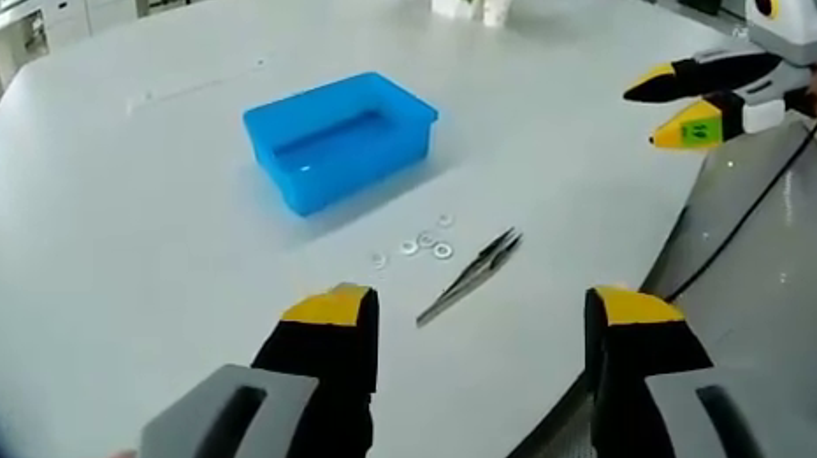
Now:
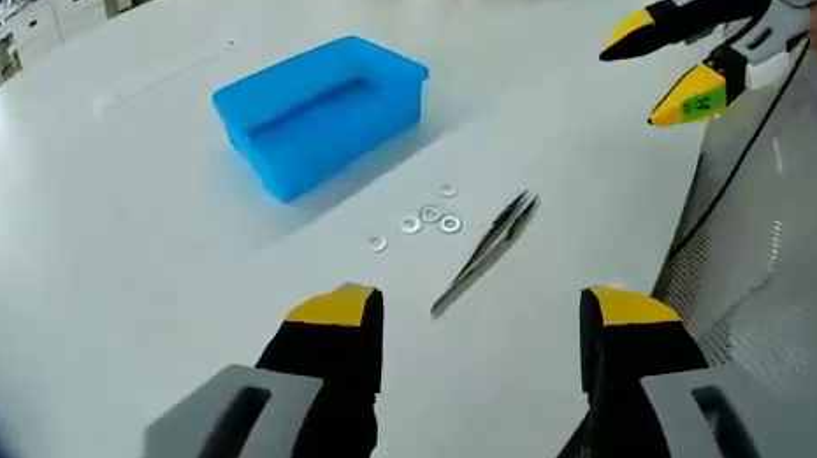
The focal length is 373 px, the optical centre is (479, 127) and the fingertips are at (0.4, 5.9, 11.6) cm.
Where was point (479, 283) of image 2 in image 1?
[461, 303]
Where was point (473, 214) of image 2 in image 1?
[463, 244]
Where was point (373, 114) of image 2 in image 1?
[385, 147]
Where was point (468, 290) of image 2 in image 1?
[451, 307]
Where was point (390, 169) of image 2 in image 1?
[397, 196]
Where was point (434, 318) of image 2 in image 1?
[419, 328]
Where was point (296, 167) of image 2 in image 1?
[315, 188]
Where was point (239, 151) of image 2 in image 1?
[264, 168]
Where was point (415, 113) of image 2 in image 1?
[423, 149]
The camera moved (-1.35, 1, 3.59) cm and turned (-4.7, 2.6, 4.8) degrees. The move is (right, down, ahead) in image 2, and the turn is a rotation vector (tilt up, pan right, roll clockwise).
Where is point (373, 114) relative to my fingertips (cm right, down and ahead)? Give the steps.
In image 1: (385, 147)
Lens distortion: too large to triangulate
Depth by eye ≈ 28.8 cm
Right of the camera ≈ -8.4 cm
Down from the camera ≈ -1.0 cm
From the fingertips = (right, down, depth) − fingertips = (-8.4, -1.0, 28.8) − (0.4, 5.9, 11.6) = (-8.8, -6.9, 17.2) cm
Between the fingers? no
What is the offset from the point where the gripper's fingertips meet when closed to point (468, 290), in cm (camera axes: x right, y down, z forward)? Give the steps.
In image 1: (451, 307)
Lens distortion: small
Corrected for the turn = (451, 307) rotated by (4.7, -2.6, -4.8) degrees = (449, 274)
Disparity in x = 449 − 468 = -19 px
Pixels from centre = 449 − 479 = -30 px
Depth = (focal length × move right − pixels from centre × move ahead) ÷ disparity = (373 × (-1.35) − (-30) × 3.59) ÷ (-19) = (-503.55 − (-107.7)) ÷ (-19) = -395.85 ÷ (-19) = 20.8 cm
Right of the camera ≈ -0.7 cm
Down from the camera ≈ 9.8 cm
From the fingertips = (right, down, depth) − fingertips = (-0.7, 9.8, 20.8) − (0.4, 5.9, 11.6) = (-1.1, 3.9, 9.2) cm
Between the fingers? no
